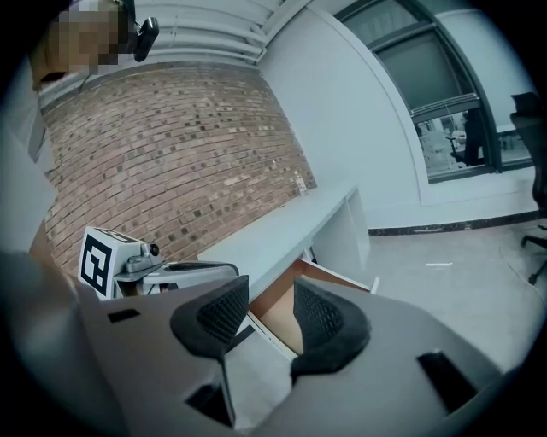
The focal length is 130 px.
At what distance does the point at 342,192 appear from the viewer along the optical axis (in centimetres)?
73.2

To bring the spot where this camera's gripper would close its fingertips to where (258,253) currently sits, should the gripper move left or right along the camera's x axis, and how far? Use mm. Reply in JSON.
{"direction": "left", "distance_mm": 38}

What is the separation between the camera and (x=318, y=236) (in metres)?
1.091

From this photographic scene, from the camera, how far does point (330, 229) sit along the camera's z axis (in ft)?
3.170

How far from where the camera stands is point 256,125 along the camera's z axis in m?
1.088

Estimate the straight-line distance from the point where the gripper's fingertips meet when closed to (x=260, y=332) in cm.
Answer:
41.0

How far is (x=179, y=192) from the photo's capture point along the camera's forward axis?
0.697 m

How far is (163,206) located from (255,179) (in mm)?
691

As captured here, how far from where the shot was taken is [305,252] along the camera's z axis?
488mm

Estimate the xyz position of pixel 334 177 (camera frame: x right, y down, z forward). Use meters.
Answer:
(0.708, -0.412, 1.335)

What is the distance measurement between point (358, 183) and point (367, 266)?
818 millimetres

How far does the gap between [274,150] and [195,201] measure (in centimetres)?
86.6

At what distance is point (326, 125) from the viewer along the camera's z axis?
1.121 metres

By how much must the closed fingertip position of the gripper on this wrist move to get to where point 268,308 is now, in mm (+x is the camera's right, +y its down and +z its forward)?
(-2, 276, 285)

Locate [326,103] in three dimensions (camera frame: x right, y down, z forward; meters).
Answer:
(0.551, -1.122, 1.004)

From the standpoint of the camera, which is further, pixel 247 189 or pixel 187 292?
pixel 247 189

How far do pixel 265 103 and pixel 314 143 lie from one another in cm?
72.2

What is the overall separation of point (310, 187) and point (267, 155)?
0.636 metres

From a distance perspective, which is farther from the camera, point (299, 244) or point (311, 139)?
point (311, 139)

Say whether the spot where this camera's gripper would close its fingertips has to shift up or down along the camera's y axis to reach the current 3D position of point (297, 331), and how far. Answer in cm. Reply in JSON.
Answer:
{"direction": "down", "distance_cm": 44.8}

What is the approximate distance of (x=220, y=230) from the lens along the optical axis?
0.829 meters

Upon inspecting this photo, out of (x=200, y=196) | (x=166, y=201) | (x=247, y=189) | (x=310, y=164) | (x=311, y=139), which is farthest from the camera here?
(x=310, y=164)

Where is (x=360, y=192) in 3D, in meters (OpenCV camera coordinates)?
(0.929, -0.232, 1.185)

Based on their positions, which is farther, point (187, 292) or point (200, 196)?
point (200, 196)

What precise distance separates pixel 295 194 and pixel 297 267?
91.4 centimetres

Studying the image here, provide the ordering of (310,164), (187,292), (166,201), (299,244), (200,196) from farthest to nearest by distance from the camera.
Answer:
(310,164), (200,196), (166,201), (299,244), (187,292)

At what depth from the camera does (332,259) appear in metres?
1.077
